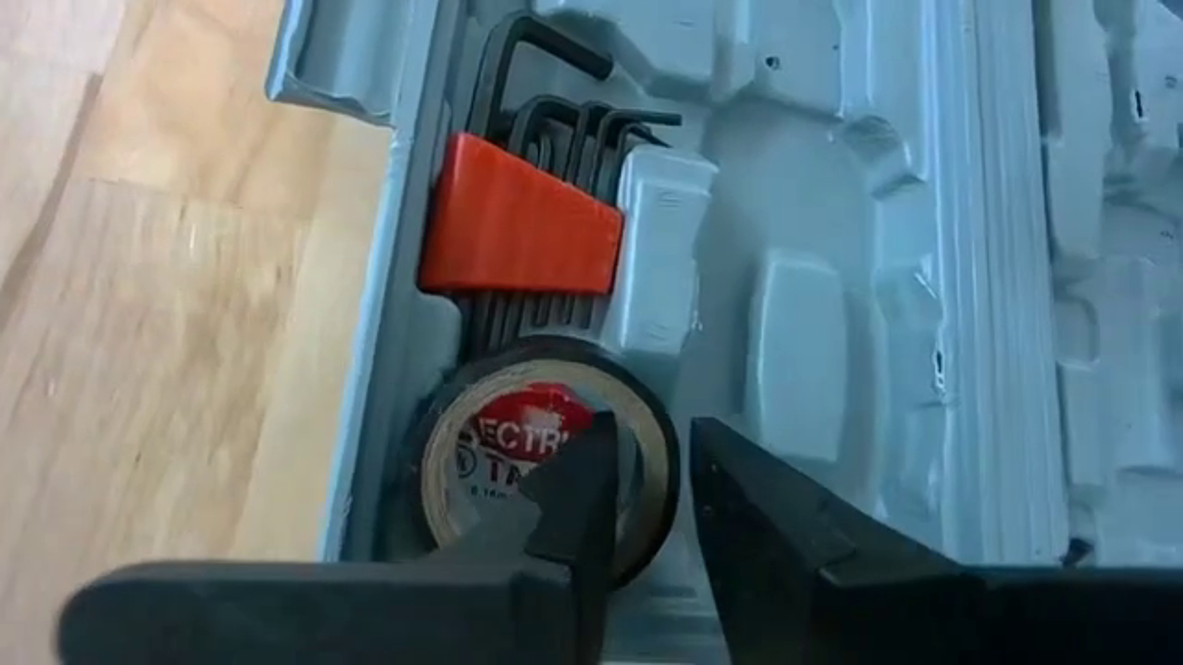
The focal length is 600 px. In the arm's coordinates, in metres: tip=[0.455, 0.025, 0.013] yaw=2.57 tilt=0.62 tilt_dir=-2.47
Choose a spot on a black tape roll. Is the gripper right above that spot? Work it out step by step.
Black tape roll: pixel (509, 464)
Where the gripper would land: (651, 442)
Gap right in the image ≈ -0.026 m
Gap up in the image ≈ -0.004 m
Image right, in the arm's axes = (cos(yaw), sin(yaw)) = (cos(2.57), sin(2.57)) = (-0.841, 0.541)
Image up, in the arm's axes = (-sin(yaw), cos(yaw)) = (-0.541, -0.841)
Move = gap right * image right + gap up * image up = -0.026 * (-0.841, 0.541) + (-0.004) * (-0.541, -0.841) = (0.024, -0.011) m
New position = tip + move = (0.455, 0.025) + (0.024, -0.011) = (0.479, 0.014) m
Length of the move = sqrt(0.024^2 + (-0.011)^2) = 0.026 m
Lined up (within 0.02 m)? 0.026 >= 0.02, so no
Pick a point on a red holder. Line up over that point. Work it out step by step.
Red holder: pixel (520, 229)
Where the gripper would land: (651, 442)
Gap right in the image ≈ -0.026 m
Gap up in the image ≈ 0.035 m
Image right, in the arm's axes = (cos(yaw), sin(yaw)) = (cos(2.57), sin(2.57)) = (-0.841, 0.541)
Image up, in the arm's axes = (-sin(yaw), cos(yaw)) = (-0.541, -0.841)
Move = gap right * image right + gap up * image up = -0.026 * (-0.841, 0.541) + 0.035 * (-0.541, -0.841) = (0.003, -0.044) m
New position = tip + move = (0.455, 0.025) + (0.003, -0.044) = (0.458, -0.019) m
Length of the move = sqrt(0.003^2 + (-0.044)^2) = 0.044 m
Lined up already (within 0.02 m)? 0.044 >= 0.02, so no
